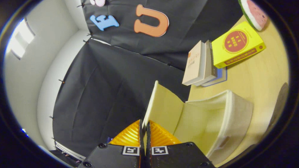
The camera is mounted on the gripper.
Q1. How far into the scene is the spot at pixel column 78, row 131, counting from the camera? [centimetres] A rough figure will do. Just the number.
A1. 74

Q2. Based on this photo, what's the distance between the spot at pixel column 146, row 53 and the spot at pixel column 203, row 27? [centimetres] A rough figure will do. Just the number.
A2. 72

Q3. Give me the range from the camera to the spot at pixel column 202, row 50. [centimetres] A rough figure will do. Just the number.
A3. 46

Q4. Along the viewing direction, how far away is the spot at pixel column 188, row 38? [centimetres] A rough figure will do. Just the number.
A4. 65

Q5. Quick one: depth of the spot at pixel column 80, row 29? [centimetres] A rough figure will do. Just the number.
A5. 116

